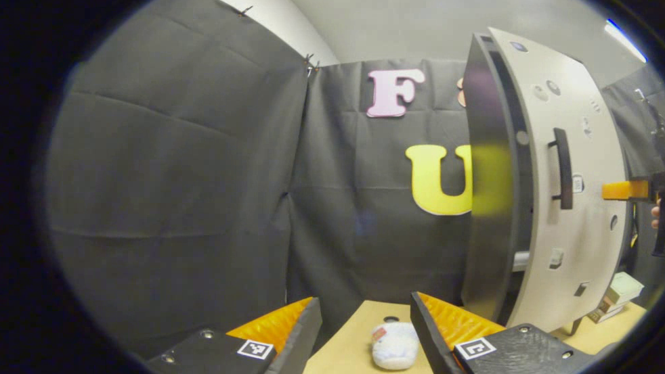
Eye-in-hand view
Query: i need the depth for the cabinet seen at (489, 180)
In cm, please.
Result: 46 centimetres.
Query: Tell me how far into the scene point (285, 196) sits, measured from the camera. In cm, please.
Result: 105 centimetres.
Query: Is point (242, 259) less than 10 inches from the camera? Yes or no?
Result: No.
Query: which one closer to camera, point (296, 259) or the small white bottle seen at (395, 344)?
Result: The small white bottle seen at (395, 344).
